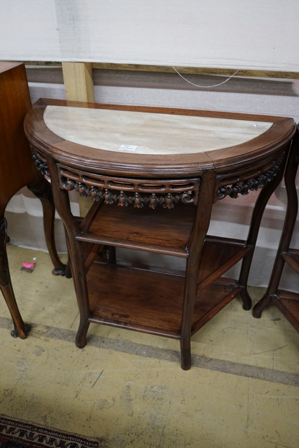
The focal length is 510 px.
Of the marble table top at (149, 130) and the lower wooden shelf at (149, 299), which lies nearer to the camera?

The marble table top.

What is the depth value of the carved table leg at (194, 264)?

Approximately 165.9cm.

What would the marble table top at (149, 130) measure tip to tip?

Approximately 72.3cm.

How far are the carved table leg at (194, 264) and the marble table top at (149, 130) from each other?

Approximately 46.2cm.

